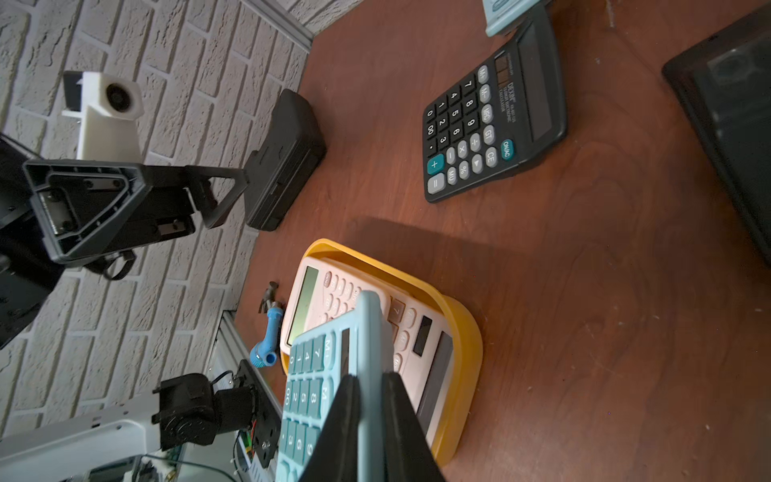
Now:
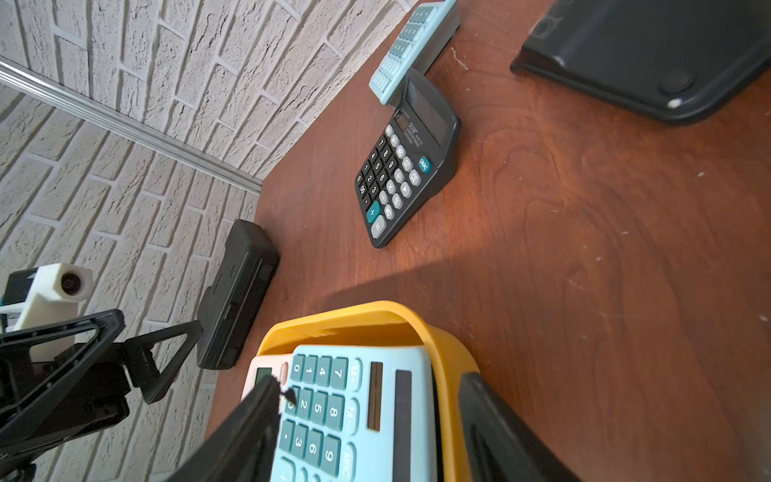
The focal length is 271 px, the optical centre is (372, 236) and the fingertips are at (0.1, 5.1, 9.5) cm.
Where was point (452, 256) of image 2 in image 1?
[496, 248]
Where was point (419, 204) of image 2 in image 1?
[485, 182]
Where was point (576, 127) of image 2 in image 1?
[684, 192]
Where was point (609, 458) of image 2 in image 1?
[545, 438]
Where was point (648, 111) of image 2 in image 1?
[755, 236]
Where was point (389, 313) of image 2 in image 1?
[424, 290]
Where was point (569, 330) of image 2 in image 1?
[564, 357]
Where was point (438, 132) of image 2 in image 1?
[538, 122]
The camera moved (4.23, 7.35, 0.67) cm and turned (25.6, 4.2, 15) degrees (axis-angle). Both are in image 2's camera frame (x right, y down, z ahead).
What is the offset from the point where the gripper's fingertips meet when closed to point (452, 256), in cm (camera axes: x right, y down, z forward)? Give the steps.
Same point in image 1: (496, 248)
Lens distortion: small
Without the rotation = (496, 248) rotated by (-25.6, -4.2, -15) degrees = (499, 342)
Disparity in y = 342 - 256 = 86 px
Pixels from centre = 342 - 236 = 106 px
Depth = (focal length * move down - pixels from centre * move ahead) / disparity = (271 * 7.35 - 106 * 0.67) / 86 = (1991.85 - 71.02) / 86 = 1920.83 / 86 = 22.3 cm
Right of the camera = (x - centre x) * depth / focal length = (452 - 372) * 22.3 / 271 = 6.6 cm
Down from the camera = (y - centre y) * depth / focal length = (256 - 236) * 22.3 / 271 = 1.6 cm
From the fingertips = (right, down, depth) - fingertips = (6.6, 1.6, 22.3) - (0.1, 5.1, 9.5) = (6.5, -3.5, 12.8) cm
Between the fingers? no
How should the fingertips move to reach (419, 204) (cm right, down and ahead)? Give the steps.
Same point in image 1: (485, 182)
Lens distortion: small
Without the rotation = (485, 182) rotated by (-25.6, -4.2, -15) degrees = (460, 279)
Disparity in y = 279 - 204 = 75 px
Pixels from centre = 279 - 236 = 43 px
Depth = (focal length * move down - pixels from centre * move ahead) / disparity = (271 * 7.35 - 43 * 0.67) / 75 = (1991.85 - 28.81) / 75 = 1963.04 / 75 = 26.2 cm
Right of the camera: about 4.6 cm
Down from the camera: about -2.9 cm
From the fingertips = (right, down, depth) - fingertips = (4.6, -2.9, 26.2) - (0.1, 5.1, 9.5) = (4.5, -8.0, 16.7) cm
Between the fingers? no
